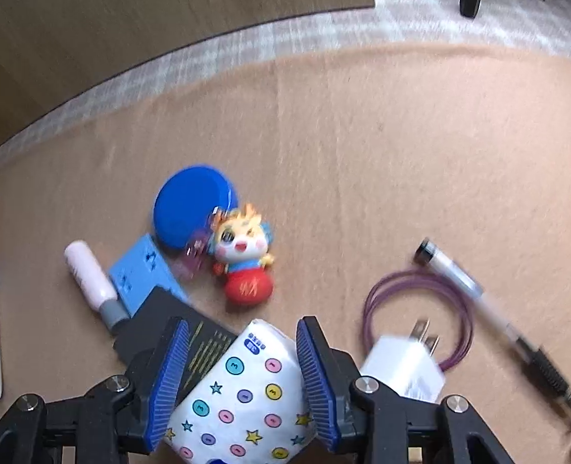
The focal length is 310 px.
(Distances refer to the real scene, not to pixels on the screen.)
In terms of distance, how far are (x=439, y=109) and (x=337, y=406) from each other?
16.4 centimetres

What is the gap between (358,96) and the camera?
173 mm

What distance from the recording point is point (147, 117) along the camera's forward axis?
215 millimetres

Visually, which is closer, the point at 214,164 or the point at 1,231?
the point at 214,164

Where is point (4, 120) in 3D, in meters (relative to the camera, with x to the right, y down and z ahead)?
(-0.380, -0.165, 0.278)

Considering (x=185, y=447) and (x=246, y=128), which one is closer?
(x=185, y=447)

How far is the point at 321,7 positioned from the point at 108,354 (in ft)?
0.986

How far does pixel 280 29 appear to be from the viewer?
213 millimetres

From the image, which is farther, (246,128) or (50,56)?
(50,56)

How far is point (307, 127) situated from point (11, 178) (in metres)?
0.359

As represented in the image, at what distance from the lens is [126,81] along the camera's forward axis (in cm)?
24.7

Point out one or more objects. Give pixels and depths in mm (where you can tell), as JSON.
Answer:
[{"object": "dark flat card", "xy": [158, 328]}, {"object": "purple cable", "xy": [417, 293]}, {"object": "tissue pack", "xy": [240, 419], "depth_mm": 108}, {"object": "white plug", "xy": [401, 369], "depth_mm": 95}]

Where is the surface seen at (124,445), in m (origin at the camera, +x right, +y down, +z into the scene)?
(-0.037, 0.052, 0.055)

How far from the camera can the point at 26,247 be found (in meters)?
0.220

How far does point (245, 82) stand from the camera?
198 mm

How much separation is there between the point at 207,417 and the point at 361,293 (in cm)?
8.8

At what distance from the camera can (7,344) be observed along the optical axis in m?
0.195

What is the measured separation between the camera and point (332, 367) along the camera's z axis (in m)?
0.087
